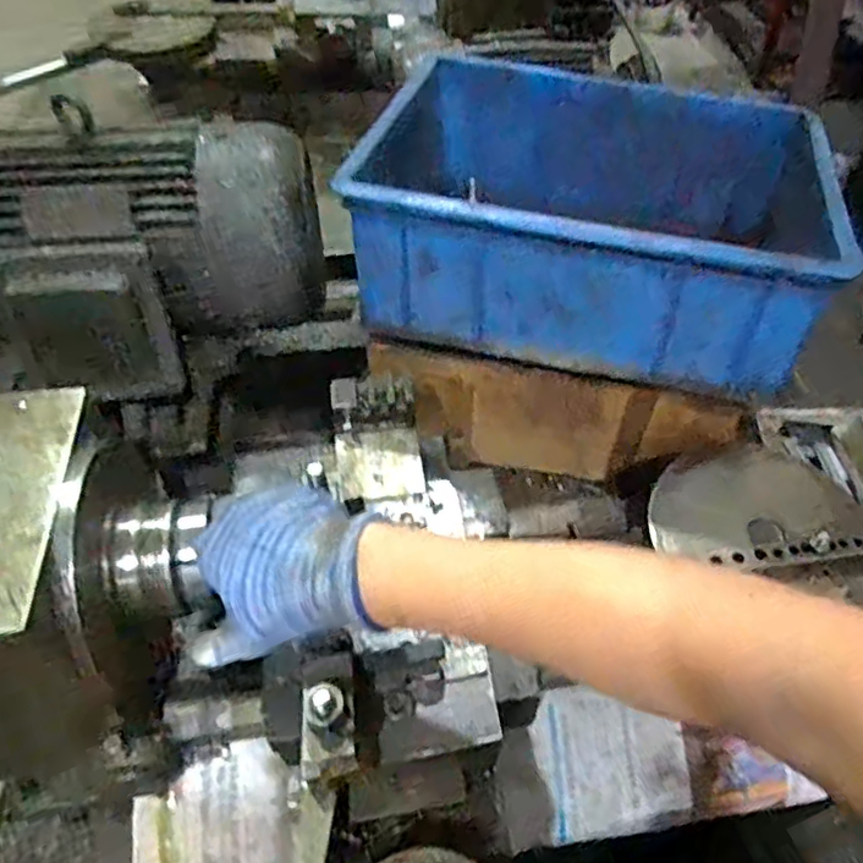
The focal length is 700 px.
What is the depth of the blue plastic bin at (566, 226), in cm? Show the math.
Edge pixels: (334, 185), (862, 266)
Actual size ≈ 50.4 cm
Size in pixels = sqrt((862 - 334)^2 + (266 - 185)^2) = 534 px
Distance from the camera = focal length * actual size / size in pixels = 700 * 50.4 / 534 = 66.1 cm
